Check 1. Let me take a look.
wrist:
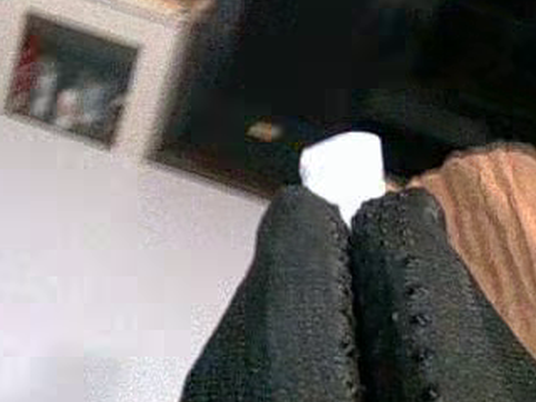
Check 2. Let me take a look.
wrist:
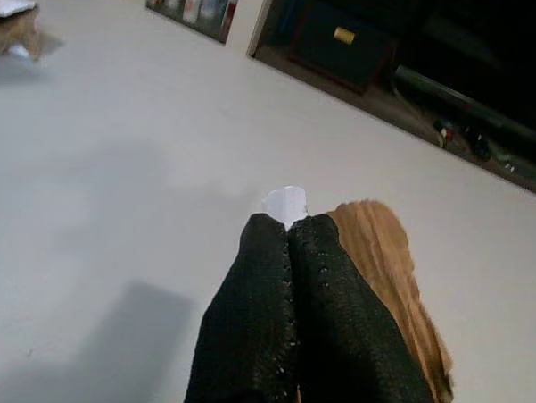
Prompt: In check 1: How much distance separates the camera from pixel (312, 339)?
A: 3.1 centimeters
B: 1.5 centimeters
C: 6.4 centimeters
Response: C: 6.4 centimeters

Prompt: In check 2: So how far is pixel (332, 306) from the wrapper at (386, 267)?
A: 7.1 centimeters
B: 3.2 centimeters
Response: A: 7.1 centimeters

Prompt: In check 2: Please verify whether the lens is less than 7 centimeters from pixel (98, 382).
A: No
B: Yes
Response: A: No

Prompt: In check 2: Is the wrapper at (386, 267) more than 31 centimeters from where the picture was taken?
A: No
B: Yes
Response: A: No

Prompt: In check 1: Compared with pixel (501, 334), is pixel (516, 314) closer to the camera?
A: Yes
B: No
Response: B: No

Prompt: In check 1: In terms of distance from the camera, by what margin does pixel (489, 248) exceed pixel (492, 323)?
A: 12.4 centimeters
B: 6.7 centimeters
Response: B: 6.7 centimeters

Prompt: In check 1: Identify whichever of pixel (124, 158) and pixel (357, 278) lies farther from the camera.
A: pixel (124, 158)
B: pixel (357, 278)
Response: A: pixel (124, 158)

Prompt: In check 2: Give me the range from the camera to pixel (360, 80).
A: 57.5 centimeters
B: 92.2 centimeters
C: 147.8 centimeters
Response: B: 92.2 centimeters

